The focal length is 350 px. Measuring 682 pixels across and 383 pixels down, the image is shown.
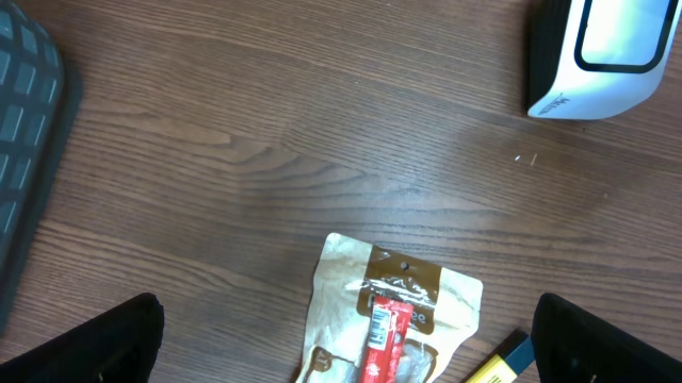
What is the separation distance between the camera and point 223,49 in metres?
0.33

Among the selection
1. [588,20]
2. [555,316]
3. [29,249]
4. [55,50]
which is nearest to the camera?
[555,316]

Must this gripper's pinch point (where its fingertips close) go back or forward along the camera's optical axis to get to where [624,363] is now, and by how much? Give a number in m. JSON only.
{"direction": "back", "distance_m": 0.033}

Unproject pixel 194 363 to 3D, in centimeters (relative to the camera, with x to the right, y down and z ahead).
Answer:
(-13.9, 15.9, 31.9)

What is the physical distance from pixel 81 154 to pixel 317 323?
0.894 ft

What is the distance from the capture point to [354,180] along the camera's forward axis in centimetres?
33.0

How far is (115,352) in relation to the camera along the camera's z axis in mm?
75

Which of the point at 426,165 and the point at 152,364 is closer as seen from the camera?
the point at 152,364

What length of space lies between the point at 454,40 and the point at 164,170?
30.7 cm

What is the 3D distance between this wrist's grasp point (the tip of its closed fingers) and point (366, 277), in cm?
22.2

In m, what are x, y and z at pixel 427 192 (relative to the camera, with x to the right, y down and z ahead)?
(0.081, 0.000, 0.332)

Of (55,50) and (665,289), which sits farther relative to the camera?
(665,289)

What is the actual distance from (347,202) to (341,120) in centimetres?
7.9

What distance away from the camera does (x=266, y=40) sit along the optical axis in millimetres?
334

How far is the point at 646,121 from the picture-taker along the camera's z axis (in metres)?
0.34

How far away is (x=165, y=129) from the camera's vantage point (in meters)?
0.33

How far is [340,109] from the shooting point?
1.092 feet

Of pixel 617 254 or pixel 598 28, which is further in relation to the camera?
pixel 617 254

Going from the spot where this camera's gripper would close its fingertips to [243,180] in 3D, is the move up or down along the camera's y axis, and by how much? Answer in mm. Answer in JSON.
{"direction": "up", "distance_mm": 45}

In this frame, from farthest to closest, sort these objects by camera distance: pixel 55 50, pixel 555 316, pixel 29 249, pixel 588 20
pixel 29 249, pixel 55 50, pixel 588 20, pixel 555 316

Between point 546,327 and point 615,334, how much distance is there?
1.5cm

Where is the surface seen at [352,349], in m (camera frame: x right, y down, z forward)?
(0.007, 0.135, 0.296)

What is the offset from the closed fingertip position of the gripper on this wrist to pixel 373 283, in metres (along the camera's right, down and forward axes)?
(0.028, 0.048, 0.214)

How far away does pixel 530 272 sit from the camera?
0.33 meters

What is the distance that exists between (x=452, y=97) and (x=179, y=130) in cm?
26.4

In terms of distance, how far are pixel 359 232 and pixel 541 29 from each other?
0.25m

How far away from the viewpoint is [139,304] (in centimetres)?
8.3
